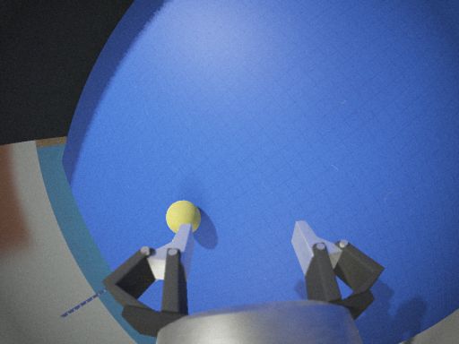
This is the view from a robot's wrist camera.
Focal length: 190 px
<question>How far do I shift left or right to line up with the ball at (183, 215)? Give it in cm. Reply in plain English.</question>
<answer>The arm's lateral step to align the jaws with the ball at (183, 215) is 6.0 centimetres left.</answer>
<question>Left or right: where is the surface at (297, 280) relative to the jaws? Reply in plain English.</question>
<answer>Horizontally, the surface at (297, 280) is offset from the gripper to the right.</answer>
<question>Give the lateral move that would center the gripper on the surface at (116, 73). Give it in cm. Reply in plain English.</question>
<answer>The sideways correction needed to align the end effector with the surface at (116, 73) is 21.2 centimetres left.</answer>
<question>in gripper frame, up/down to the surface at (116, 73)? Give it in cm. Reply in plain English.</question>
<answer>The TCP, moving up or down in the tool frame to center on the surface at (116, 73), needs to go 14.0 centimetres up.</answer>
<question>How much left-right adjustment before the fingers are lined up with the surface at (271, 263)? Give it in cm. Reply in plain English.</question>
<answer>The off-center distance of the surface at (271, 263) from the gripper centerline is 4.2 centimetres right.</answer>
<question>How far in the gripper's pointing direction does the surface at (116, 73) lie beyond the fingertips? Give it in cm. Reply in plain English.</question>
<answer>Along where the gripper points, the separation between its tips and the surface at (116, 73) is 23.4 centimetres.</answer>
